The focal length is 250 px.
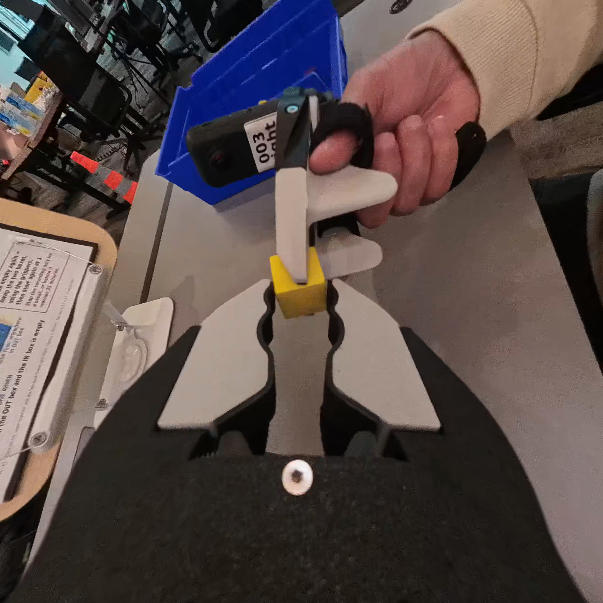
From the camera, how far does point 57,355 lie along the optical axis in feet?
0.947

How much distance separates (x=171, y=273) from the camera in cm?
47.5

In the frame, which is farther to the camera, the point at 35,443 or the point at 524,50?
the point at 35,443

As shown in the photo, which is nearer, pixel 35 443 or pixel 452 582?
pixel 452 582

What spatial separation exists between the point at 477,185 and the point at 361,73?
17.0 centimetres

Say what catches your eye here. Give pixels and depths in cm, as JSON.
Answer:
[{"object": "grey table", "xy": [473, 326], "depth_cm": 21.5}, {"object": "yellow cube", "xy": [298, 298], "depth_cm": 12.3}, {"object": "printed instruction sheet", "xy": [29, 313], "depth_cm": 28.7}, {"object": "wooden board", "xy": [104, 248], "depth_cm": 34.9}]

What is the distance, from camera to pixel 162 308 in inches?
17.66

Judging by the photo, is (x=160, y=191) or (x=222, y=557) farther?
(x=160, y=191)

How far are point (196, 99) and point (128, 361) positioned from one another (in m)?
0.497

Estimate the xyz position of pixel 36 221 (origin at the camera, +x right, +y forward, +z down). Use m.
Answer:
(-0.334, 0.319, -0.100)

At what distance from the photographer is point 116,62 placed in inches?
163.75

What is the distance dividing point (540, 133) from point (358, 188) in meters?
1.261

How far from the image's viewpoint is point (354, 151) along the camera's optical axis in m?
0.138

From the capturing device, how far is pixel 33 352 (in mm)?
279

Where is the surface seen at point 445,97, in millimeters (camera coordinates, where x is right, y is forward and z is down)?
(93, 163, -131)

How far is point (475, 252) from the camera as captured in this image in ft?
0.758

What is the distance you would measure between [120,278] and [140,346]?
0.232 m

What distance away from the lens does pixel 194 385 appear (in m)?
0.071
